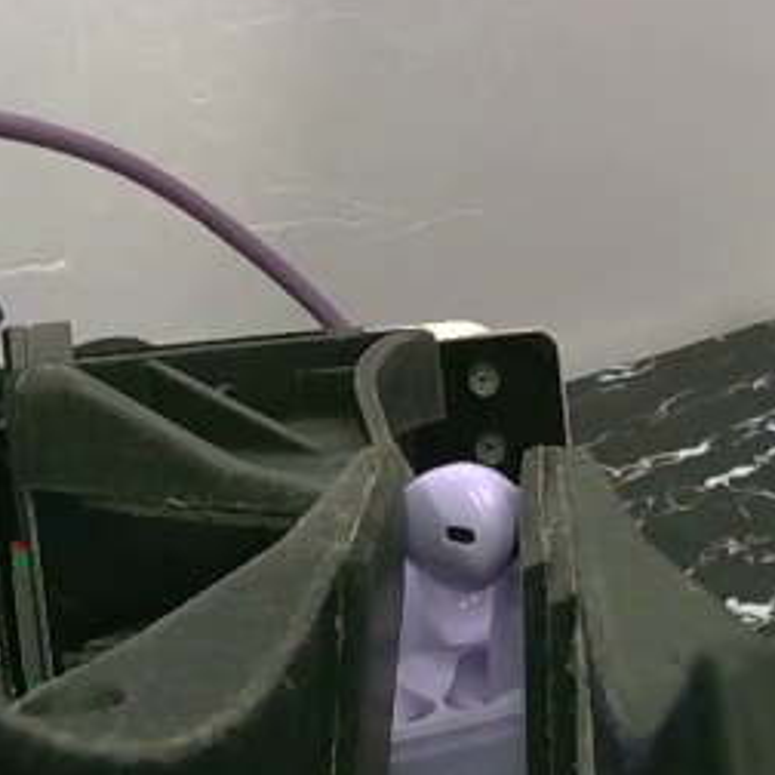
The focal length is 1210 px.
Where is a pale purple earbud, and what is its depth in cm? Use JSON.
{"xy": [459, 505], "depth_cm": 15.1}
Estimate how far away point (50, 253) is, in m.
0.649
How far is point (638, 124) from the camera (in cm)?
74.0
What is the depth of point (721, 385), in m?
0.709
